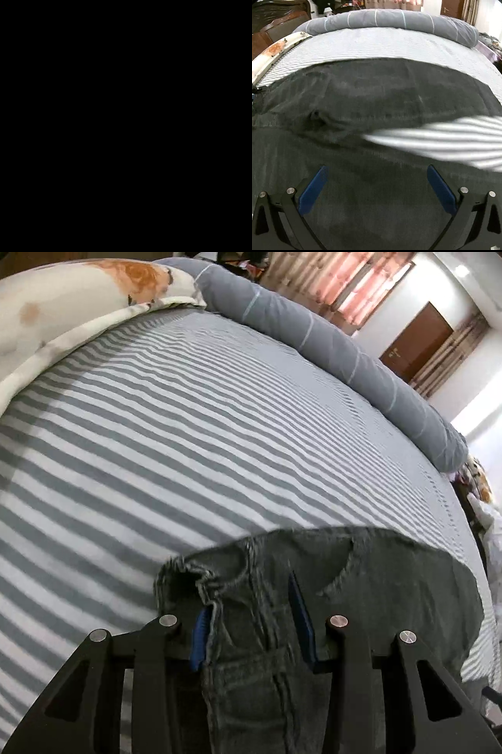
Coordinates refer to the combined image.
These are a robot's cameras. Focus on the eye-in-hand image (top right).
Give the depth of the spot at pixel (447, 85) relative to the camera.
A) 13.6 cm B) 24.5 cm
B

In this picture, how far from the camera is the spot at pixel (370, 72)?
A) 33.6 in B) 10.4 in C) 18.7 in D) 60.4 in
B

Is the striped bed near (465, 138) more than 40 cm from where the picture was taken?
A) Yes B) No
B

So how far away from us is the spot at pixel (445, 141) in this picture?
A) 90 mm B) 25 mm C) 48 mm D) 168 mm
D

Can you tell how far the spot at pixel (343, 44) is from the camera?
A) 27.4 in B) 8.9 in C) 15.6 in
C

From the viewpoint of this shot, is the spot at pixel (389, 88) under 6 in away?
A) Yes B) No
B

